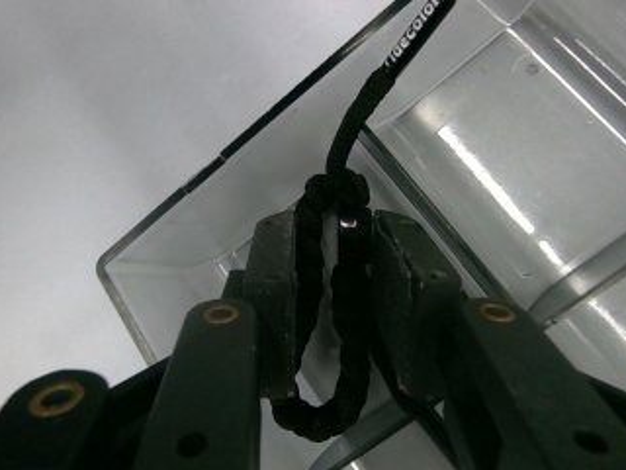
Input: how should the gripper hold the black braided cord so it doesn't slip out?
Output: keep the jaws closed firmly around the thick knotted part of the cord.
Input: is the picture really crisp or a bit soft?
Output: it's a bit soft and grainy, with bright glare on the clear plastic.
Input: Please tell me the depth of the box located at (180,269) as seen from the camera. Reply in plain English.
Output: About 130 mm.
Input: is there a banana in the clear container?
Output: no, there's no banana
